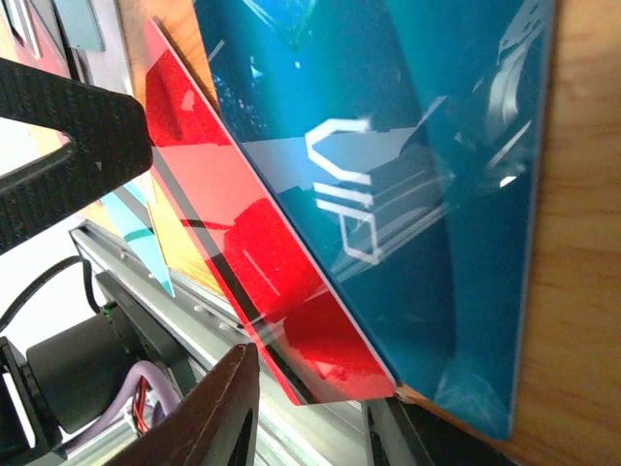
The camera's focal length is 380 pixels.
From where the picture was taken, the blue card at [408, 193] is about 44 millimeters away.
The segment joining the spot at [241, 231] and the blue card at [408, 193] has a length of 48 millimeters.
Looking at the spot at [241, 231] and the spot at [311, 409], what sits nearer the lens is the spot at [241, 231].
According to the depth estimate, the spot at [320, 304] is 70 millimeters from the camera.
